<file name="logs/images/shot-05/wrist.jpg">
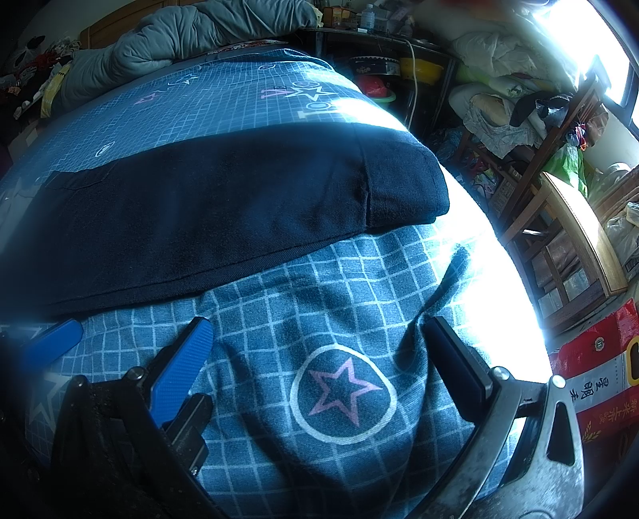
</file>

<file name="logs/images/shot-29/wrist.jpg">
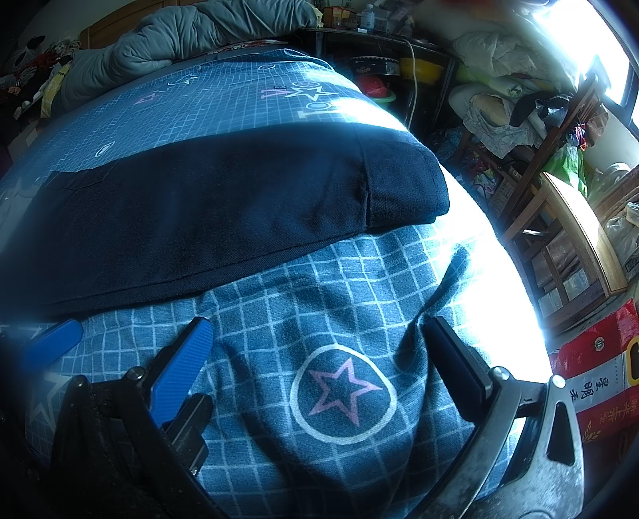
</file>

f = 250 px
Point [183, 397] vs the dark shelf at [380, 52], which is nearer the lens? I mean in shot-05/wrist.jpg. point [183, 397]
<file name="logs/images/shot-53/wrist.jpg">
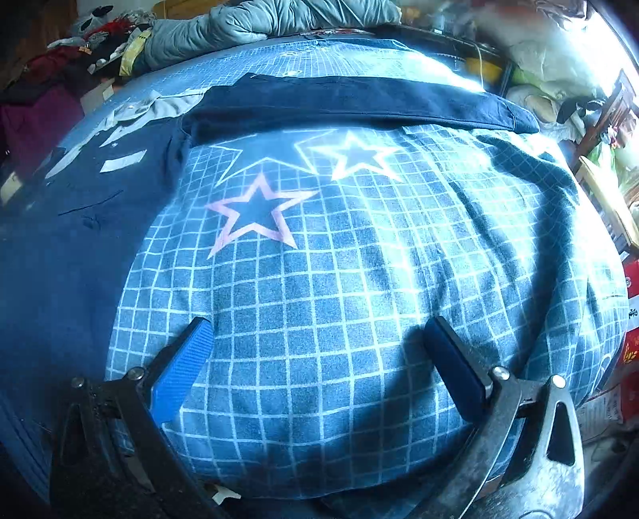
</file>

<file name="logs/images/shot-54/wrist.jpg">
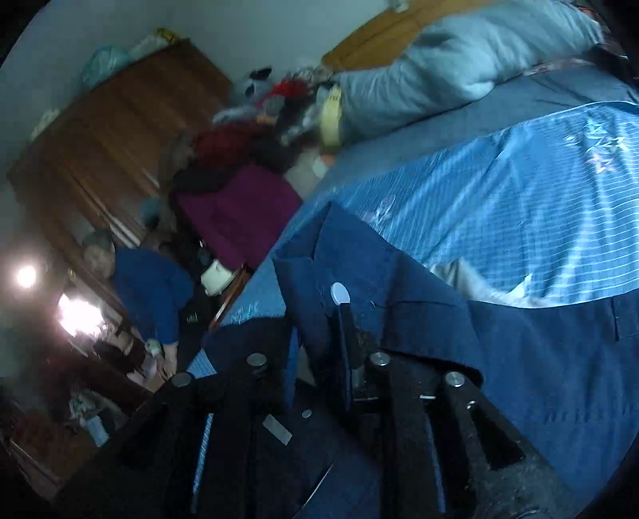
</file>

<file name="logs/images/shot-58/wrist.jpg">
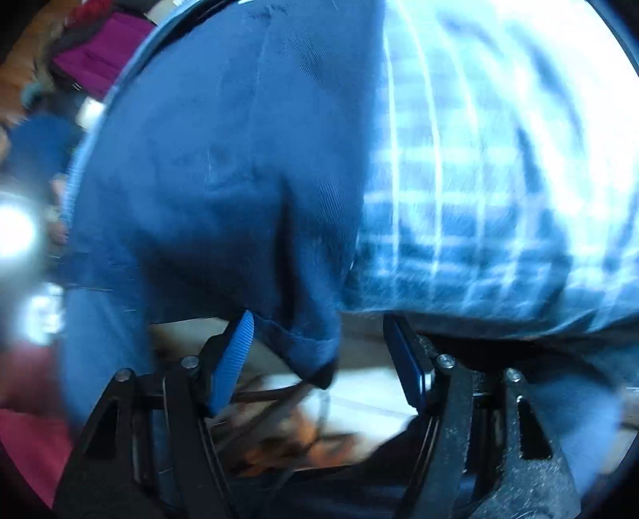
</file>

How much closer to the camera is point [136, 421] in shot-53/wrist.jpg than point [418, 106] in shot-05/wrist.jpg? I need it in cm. 99.6
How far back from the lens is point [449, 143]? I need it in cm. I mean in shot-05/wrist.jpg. 106.0
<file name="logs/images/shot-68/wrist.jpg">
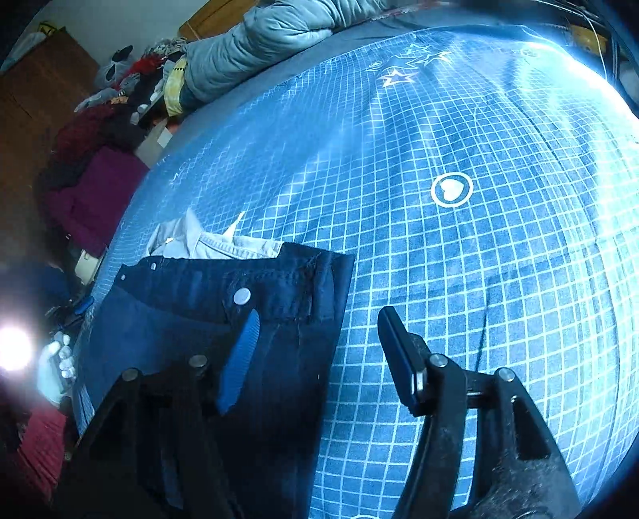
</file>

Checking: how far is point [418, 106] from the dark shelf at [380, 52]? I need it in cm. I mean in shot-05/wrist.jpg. 35.4
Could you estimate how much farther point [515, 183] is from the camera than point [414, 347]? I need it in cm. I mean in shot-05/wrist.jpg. 68.8
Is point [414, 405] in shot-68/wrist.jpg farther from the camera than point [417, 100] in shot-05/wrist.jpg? No.
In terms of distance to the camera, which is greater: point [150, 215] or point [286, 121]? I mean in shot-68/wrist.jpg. point [150, 215]
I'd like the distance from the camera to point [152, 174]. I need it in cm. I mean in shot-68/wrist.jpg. 75.8
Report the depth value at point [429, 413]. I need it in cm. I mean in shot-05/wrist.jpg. 7.9
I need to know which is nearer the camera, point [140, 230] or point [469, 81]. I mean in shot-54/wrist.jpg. point [469, 81]
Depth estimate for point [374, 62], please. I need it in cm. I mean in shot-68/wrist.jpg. 35.2
